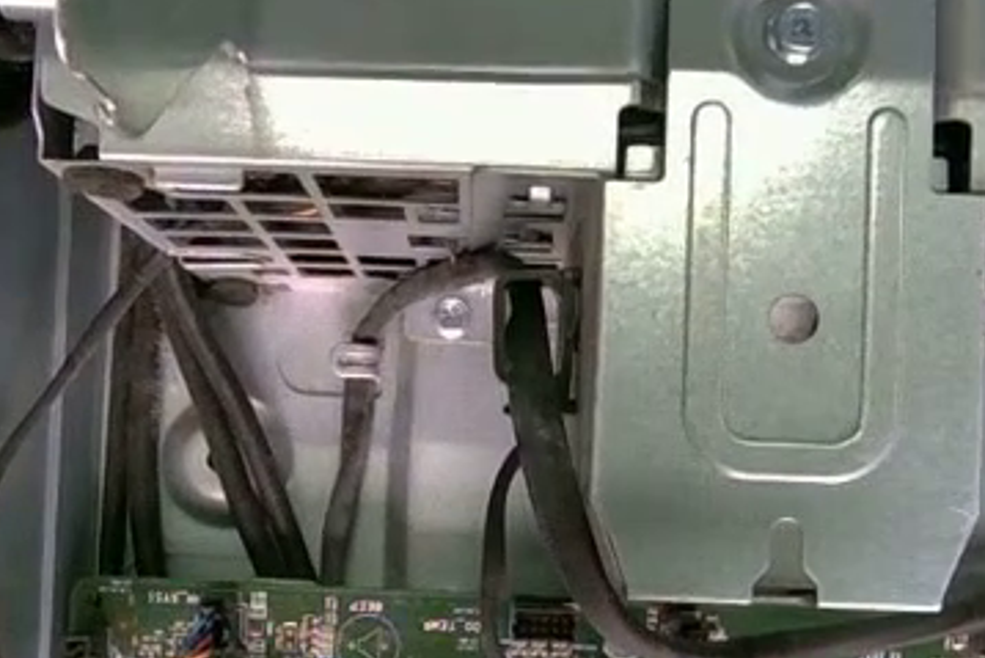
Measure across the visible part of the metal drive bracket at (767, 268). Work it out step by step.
Physical span ≈ 4.8 cm
Endpoints: (595, 265), (983, 272)
Span in pixels = √((983 − 595)² + (272 − 265)²) = 388 px
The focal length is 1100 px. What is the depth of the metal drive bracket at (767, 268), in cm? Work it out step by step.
Depth = focal length × physical span ÷ span in pixels = 1100 × 4.8 ÷ 388 = 13.6 cm
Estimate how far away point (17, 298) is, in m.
0.193
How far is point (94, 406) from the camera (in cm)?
22.6
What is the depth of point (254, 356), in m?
0.237
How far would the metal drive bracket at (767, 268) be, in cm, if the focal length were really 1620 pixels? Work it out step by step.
Depth = focal length × physical span ÷ span in pixels = 1620 × 4.8 ÷ 388 = 20.0 cm
